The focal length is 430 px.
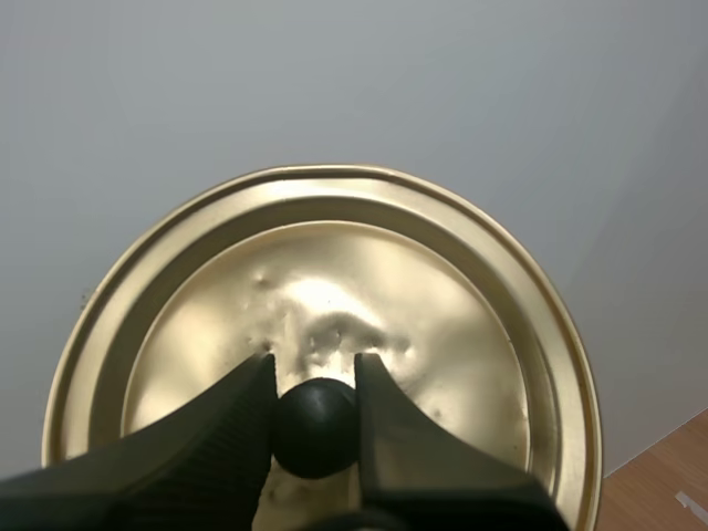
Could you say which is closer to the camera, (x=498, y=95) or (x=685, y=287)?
(x=498, y=95)

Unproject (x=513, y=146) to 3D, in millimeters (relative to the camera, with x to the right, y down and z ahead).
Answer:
(130, -101, 366)

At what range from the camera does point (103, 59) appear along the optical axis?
299 millimetres

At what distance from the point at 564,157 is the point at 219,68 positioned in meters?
0.295

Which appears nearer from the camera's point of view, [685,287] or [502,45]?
[502,45]

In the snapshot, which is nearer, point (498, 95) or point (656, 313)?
point (498, 95)

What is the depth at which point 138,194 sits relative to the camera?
0.326 m

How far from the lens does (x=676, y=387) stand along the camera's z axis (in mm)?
532

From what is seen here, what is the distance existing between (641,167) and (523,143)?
0.130 m

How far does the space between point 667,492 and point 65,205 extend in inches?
27.01

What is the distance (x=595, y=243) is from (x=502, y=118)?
0.515 feet

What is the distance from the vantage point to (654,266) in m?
0.446

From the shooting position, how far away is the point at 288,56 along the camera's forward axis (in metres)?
0.327

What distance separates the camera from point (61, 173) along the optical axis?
0.310 meters

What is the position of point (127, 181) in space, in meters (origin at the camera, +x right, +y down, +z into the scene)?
(-0.176, -0.062, 0.322)

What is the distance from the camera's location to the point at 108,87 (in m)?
0.304

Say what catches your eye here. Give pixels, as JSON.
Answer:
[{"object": "round lid", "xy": [444, 331]}]

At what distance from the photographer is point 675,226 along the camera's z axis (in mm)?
437
